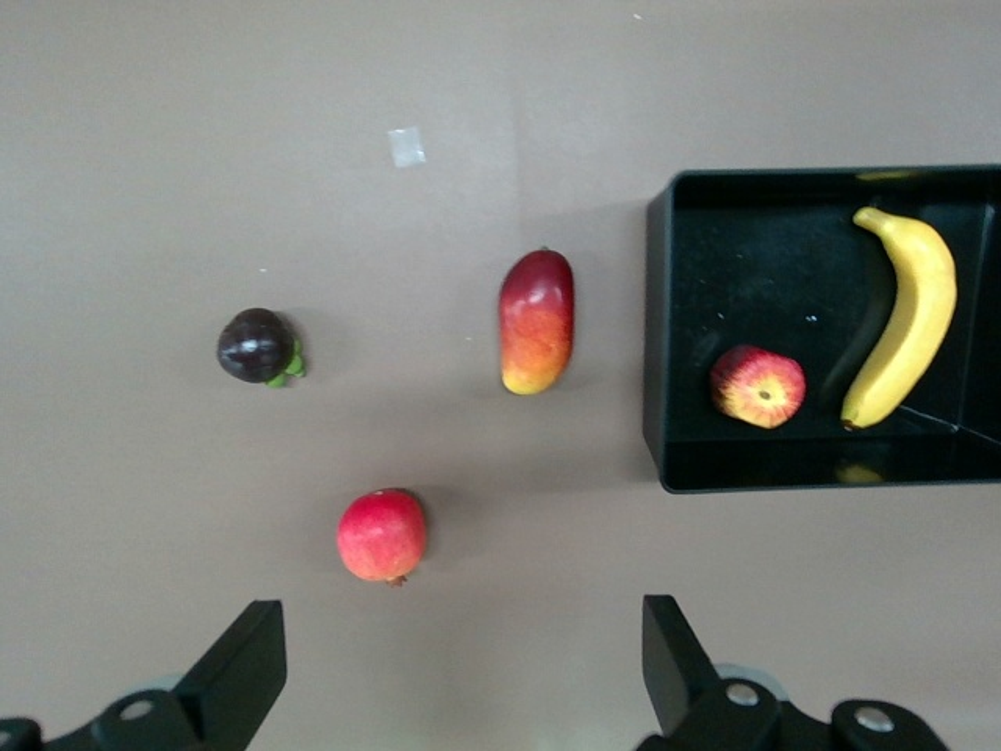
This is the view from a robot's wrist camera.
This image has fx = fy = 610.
Find the true width of the dark purple fruit. A rough figure will do. Answer in a sentence. Answer: The width of the dark purple fruit is 6 centimetres.
Let's figure out how wide the red apple near (759, 384) is. A rough figure will do. Answer in a sentence. Answer: The real width of the red apple near (759, 384) is roughly 8 centimetres.
What's the camera depth reading for the banana? A rough figure will do. Answer in a sentence. Answer: The banana lies at roughly 52 centimetres from the camera.
